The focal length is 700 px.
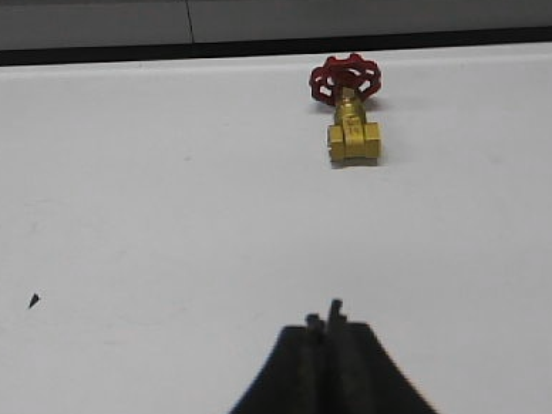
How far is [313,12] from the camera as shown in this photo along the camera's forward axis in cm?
54.0

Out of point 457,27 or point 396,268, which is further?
point 457,27

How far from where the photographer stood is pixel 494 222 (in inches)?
17.11

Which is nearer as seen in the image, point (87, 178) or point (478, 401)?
point (478, 401)

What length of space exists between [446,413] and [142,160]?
0.264m

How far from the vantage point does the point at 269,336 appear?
38.9 centimetres

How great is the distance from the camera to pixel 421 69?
0.544m

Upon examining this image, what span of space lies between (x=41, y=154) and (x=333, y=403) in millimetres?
432

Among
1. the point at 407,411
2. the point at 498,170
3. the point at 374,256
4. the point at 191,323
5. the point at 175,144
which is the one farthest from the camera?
the point at 175,144

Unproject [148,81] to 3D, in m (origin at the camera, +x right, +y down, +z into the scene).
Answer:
(-0.098, -0.096, 0.547)

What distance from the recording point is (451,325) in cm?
38.6

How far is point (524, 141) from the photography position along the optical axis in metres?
0.482

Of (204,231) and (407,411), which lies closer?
(407,411)

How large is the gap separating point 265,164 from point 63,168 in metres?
0.137

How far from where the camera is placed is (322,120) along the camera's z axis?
1.666 feet

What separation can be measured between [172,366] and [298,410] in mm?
302

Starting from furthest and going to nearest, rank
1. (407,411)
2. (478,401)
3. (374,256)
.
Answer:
(374,256) > (478,401) > (407,411)

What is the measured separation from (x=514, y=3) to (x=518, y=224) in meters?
0.203

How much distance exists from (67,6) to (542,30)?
37.2 centimetres

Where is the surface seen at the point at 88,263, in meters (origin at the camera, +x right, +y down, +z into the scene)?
(-0.112, 0.034, 0.429)

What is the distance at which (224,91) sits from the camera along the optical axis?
1.756 feet

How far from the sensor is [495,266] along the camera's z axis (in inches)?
16.21

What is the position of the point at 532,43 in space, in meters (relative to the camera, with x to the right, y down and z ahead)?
(0.209, -0.133, 0.558)
